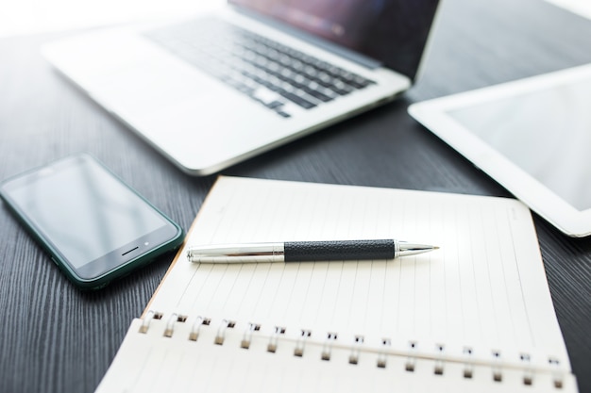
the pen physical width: 1.1 cm.
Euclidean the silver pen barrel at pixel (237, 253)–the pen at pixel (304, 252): 3.9 cm.
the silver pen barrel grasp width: 1.0 cm.
